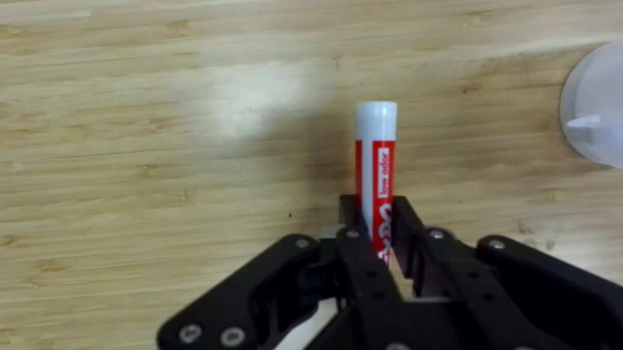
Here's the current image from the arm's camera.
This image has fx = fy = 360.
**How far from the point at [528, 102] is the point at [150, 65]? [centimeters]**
18.8 cm.

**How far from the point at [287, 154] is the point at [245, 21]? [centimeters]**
6.7 cm.

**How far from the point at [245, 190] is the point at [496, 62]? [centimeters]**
14.1 cm.

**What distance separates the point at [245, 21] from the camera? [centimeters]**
17.1 cm.

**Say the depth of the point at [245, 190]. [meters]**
0.184 m.

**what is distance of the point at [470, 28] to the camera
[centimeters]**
17.3 cm.

